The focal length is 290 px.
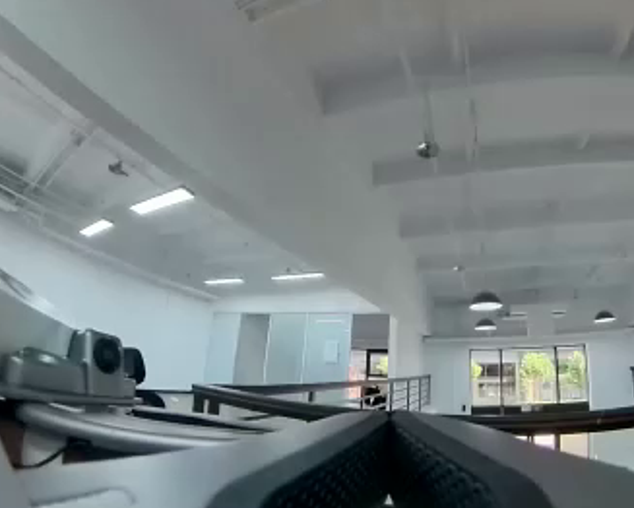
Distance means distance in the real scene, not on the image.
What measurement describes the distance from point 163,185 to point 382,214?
3.397m

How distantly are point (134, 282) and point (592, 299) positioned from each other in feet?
35.204

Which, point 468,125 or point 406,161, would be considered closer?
point 468,125

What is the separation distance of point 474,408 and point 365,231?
18.314ft

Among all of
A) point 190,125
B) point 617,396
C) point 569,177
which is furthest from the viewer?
point 617,396

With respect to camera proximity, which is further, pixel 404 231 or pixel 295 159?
pixel 404 231

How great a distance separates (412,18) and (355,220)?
7.300 ft

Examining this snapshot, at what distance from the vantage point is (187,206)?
528.4cm

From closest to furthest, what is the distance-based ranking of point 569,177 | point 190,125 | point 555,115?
point 190,125 → point 555,115 → point 569,177

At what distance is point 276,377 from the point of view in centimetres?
640.6

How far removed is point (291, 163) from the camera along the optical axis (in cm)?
252.9

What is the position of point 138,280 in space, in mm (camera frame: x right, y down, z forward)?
(-4072, 549, 6493)

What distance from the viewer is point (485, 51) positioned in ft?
6.251

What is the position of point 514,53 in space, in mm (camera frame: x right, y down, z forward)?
(1541, -1745, 1818)

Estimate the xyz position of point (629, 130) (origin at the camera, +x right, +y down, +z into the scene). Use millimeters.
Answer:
(3367, -1497, 1971)

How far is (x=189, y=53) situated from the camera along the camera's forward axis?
1.563m

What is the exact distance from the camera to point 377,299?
14.247 feet

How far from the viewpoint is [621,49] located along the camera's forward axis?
4.140ft

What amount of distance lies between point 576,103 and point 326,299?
571.5 centimetres

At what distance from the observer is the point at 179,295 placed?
7.261 meters

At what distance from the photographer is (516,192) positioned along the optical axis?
3546 millimetres

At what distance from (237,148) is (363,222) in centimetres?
206.8
